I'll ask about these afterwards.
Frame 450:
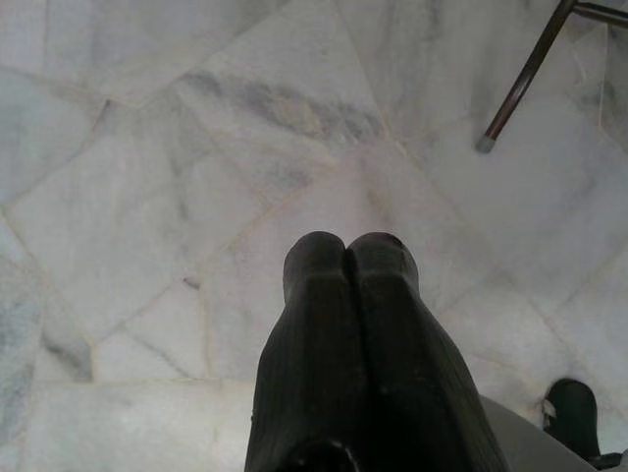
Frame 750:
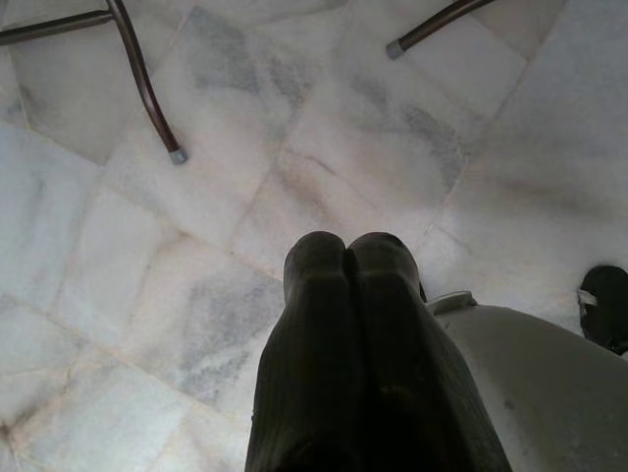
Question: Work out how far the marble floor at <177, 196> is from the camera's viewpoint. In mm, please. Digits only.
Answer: 654

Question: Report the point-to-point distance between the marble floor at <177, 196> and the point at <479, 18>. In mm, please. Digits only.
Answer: 555

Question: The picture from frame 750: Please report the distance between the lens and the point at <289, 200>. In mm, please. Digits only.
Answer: 631

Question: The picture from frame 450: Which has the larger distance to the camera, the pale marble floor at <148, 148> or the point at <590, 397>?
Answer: pale marble floor at <148, 148>

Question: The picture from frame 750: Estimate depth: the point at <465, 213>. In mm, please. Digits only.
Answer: 598

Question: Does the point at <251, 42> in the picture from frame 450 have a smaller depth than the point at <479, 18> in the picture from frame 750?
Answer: no

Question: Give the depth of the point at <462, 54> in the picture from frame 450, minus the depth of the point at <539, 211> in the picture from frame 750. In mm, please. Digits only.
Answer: 103

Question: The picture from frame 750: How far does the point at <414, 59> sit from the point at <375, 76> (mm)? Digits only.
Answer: 65

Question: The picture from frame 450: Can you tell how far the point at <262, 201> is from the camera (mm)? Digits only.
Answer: 669

